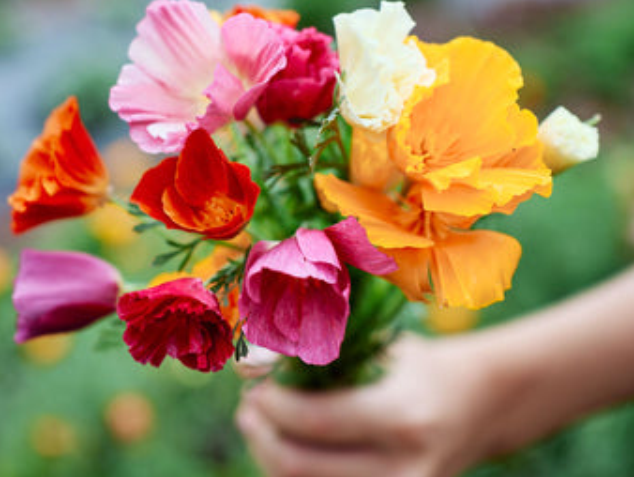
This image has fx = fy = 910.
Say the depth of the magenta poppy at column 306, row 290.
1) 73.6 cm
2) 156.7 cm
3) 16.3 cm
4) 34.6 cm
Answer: 4
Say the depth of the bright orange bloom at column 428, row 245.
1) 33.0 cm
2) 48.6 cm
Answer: 1
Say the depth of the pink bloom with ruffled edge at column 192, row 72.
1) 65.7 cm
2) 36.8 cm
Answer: 2
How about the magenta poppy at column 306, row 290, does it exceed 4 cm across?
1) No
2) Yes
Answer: 2
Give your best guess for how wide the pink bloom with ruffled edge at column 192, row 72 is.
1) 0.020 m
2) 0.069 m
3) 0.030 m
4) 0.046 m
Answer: 2
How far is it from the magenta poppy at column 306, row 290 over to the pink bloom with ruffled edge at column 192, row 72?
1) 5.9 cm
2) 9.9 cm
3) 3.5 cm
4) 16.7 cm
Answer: 2
